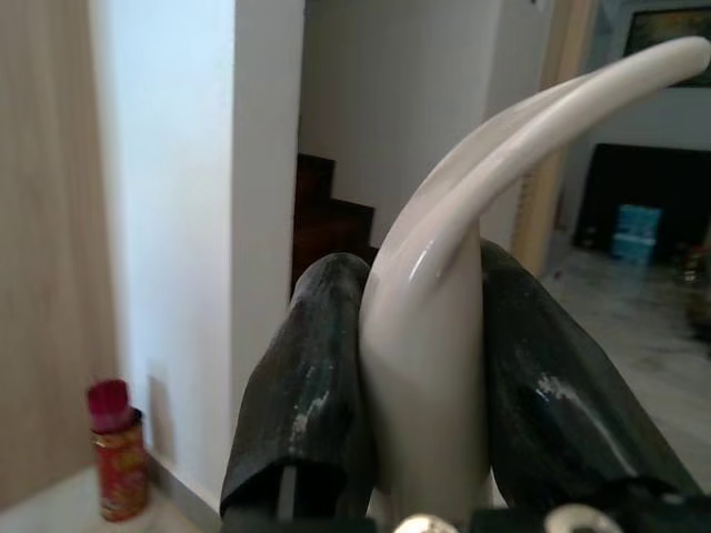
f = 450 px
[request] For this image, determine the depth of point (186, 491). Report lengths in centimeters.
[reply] Roughly 97.2 centimeters.
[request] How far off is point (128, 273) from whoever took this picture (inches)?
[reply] Roughly 37.4 inches.
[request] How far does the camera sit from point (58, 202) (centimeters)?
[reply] Roughly 91.9 centimeters.
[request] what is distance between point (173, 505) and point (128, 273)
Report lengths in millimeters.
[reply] Roughly 536 millimeters.
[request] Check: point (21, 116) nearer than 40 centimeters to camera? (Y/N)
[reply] N.
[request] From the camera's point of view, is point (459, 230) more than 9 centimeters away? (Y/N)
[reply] N.
